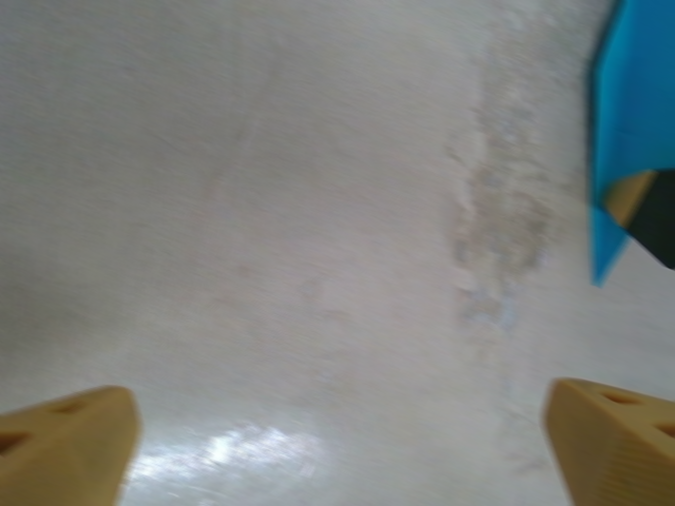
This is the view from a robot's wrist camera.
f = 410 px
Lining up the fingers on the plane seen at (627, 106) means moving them 0.18m right and 0.04m up.
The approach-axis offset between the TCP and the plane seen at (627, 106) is 0.20m.
